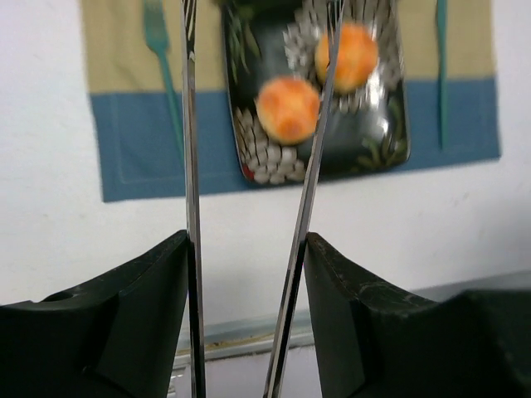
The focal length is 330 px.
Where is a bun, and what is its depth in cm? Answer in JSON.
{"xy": [288, 103], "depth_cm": 31.3}
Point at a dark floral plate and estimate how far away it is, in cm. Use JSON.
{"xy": [271, 36], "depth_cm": 34.1}
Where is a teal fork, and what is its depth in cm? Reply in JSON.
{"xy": [158, 41], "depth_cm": 32.9}
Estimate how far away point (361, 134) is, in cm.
36.1
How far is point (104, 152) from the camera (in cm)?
32.9
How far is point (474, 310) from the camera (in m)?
0.04
